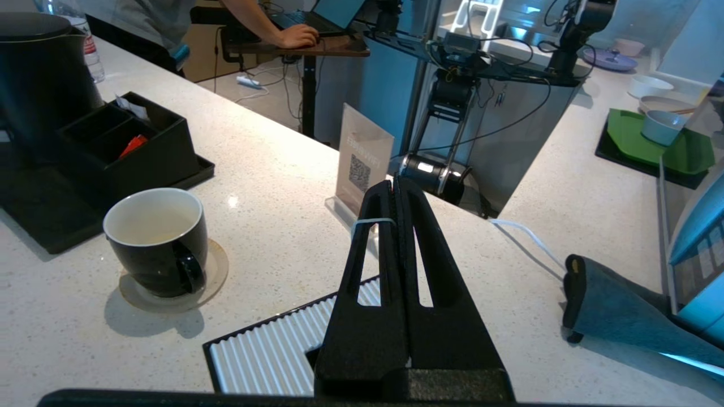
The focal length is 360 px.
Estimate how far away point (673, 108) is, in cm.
102.8
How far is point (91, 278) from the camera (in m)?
0.418
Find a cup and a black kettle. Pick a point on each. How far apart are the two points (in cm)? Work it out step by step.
Cup: at (154, 224), depth: about 39.9 cm
Black kettle: at (48, 92), depth: about 51.5 cm
Difference across the image: about 28.5 cm
Depth difference = 51.5 - 39.9 = 11.6 cm
Total distance = sqrt(difference across the image^2 + depth difference^2) = sqrt(28.5^2 + 11.6^2) = 30.8 cm
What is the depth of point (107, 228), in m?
0.349
